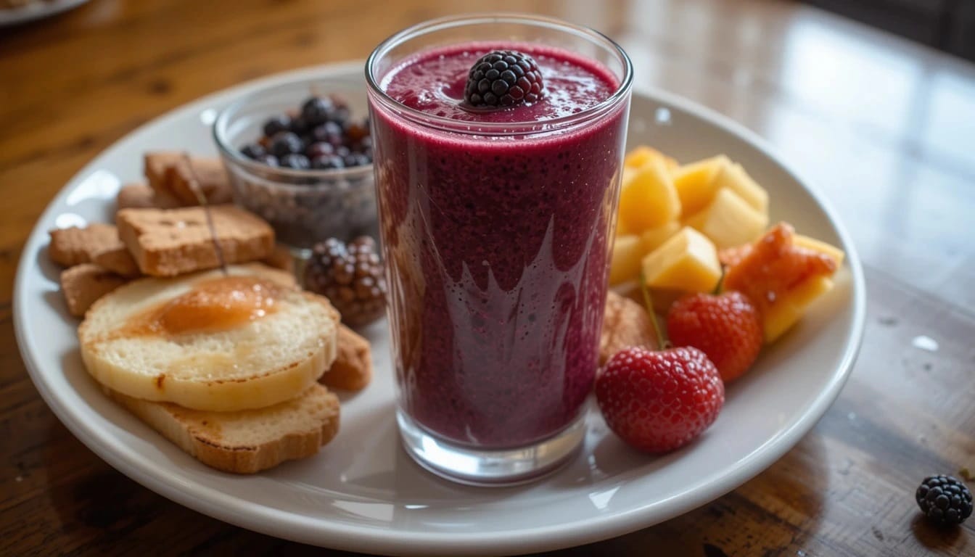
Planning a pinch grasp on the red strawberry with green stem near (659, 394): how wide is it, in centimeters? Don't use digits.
four centimetres
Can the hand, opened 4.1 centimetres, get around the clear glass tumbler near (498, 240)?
no
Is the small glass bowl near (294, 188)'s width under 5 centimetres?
no
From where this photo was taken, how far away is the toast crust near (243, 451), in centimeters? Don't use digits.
forty-four centimetres
